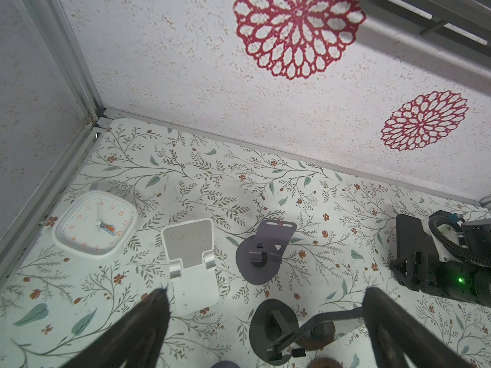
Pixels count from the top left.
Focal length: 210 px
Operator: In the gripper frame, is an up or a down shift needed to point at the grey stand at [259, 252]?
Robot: down
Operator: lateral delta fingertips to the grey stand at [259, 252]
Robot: 0.9 inches left
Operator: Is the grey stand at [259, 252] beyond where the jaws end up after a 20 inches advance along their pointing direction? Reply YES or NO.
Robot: NO
